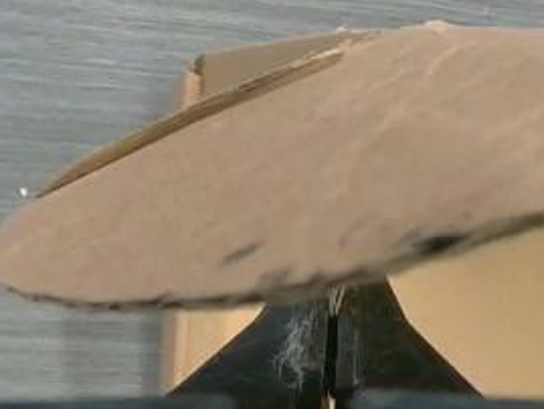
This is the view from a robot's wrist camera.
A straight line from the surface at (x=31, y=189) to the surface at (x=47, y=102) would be 0.04 m long.
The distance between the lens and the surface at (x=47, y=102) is 0.36 m.
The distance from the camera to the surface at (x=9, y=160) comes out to 0.35 m.
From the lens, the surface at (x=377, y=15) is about 0.40 m away.
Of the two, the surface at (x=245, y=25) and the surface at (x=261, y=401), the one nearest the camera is the surface at (x=261, y=401).
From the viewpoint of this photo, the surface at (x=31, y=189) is 0.35 m away.
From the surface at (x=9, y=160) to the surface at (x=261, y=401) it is 0.30 m.
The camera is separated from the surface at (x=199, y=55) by 0.38 m.
